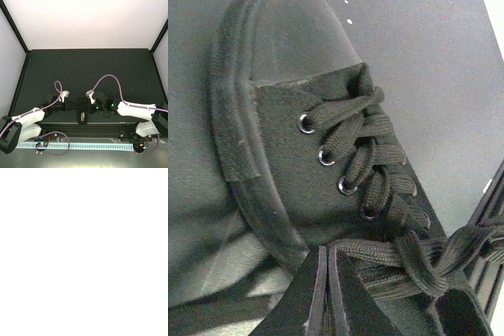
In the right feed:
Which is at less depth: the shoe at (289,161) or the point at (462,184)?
In this photo, of the shoe at (289,161) and the point at (462,184), the one closer to the camera is the shoe at (289,161).
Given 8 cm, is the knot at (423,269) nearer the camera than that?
nope
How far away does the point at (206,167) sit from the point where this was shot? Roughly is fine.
The z-distance from the camera to the point at (206,167) is 12 cm.
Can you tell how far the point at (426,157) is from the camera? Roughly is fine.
The distance from the camera to the point at (426,157) is 27 cm.
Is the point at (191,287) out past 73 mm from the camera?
yep
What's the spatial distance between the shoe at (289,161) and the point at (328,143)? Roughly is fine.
The straight-line distance between the shoe at (289,161) and the point at (328,143) is 2 cm.
